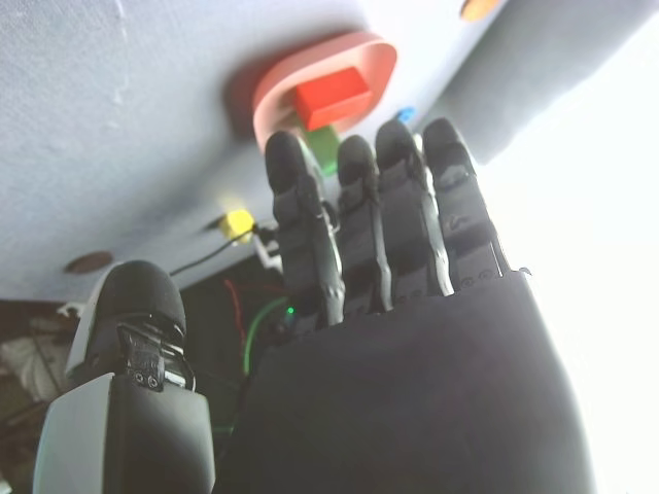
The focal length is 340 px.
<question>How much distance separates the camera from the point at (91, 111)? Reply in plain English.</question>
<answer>The distance between the lens and the point at (91, 111) is 7.9 inches.</answer>
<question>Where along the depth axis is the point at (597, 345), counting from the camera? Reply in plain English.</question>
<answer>The photo places the point at (597, 345) at a depth of 24.1 inches.</answer>
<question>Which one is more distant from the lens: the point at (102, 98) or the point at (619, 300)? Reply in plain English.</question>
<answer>Of the point at (102, 98) and the point at (619, 300), the camera is farther from the point at (619, 300).</answer>
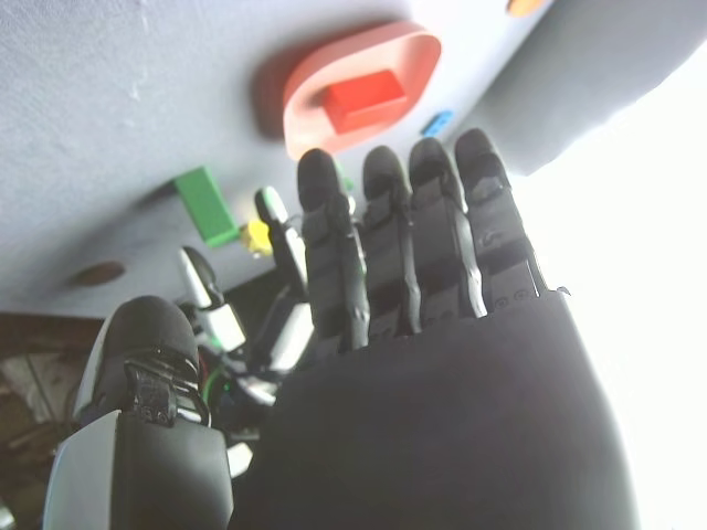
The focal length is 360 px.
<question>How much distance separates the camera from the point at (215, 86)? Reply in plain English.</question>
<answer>The distance between the lens and the point at (215, 86) is 8.8 inches.</answer>
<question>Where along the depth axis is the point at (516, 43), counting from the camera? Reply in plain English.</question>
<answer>The photo places the point at (516, 43) at a depth of 14.7 inches.</answer>
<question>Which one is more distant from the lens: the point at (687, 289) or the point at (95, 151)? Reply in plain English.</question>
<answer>Of the point at (687, 289) and the point at (95, 151), the camera is farther from the point at (687, 289).</answer>
